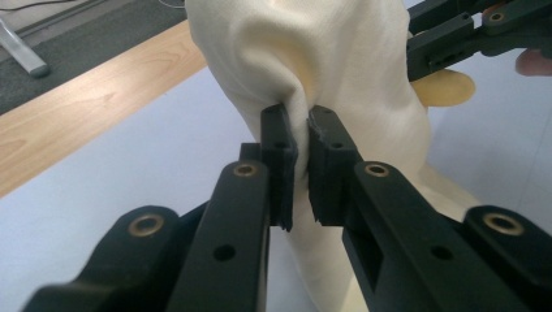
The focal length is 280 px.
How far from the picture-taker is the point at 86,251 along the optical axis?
185 millimetres

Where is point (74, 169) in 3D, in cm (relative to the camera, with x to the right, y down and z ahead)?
(-15.4, 1.0, 21.5)

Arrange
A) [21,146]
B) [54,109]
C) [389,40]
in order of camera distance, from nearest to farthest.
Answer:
[389,40] < [21,146] < [54,109]

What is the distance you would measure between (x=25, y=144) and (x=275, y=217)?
266 mm

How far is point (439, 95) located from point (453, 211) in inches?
3.98

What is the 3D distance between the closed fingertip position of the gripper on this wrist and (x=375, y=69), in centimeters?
5.1

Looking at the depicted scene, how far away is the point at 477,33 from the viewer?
5.13 inches

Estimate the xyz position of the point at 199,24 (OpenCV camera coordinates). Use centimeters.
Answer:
(-2.7, -4.6, 9.8)

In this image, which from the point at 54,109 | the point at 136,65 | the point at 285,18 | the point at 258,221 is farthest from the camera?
the point at 136,65

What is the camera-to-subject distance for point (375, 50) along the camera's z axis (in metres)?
0.114

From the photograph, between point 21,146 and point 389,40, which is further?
point 21,146

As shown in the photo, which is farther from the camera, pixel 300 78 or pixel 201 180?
pixel 201 180

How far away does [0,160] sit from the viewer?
0.233 metres

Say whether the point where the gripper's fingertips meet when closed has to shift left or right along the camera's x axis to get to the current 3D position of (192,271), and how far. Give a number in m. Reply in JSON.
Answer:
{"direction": "left", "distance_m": 0.020}

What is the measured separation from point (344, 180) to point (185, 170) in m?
0.165

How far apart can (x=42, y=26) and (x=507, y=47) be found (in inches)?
61.69

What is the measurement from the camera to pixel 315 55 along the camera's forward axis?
98 mm

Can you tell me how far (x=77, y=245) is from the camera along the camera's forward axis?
0.613 ft

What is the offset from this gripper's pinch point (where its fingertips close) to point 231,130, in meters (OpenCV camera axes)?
(-0.044, -0.018, 0.138)

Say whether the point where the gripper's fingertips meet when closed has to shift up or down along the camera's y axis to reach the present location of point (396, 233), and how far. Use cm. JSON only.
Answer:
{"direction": "down", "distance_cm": 2.0}

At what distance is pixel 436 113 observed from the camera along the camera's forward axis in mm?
278

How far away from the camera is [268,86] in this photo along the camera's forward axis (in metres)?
0.103

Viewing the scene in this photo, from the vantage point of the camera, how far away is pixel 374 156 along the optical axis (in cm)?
14.8

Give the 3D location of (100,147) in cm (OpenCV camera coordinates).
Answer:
(-14.1, -0.7, 22.7)

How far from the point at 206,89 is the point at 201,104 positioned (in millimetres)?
20

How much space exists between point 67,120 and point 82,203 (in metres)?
0.103
